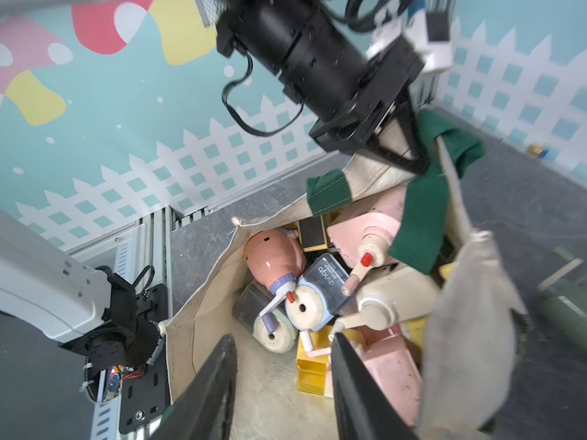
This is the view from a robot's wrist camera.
- sideways move needed to align with the blue-grey sharpener seen at (321, 290), in inches?
- Probably 1.6 inches right.
- how far is the blue-grey sharpener seen at (321, 290) in front of gripper along the direction its pointing
I need it in inches.
- 6.1 inches ahead.
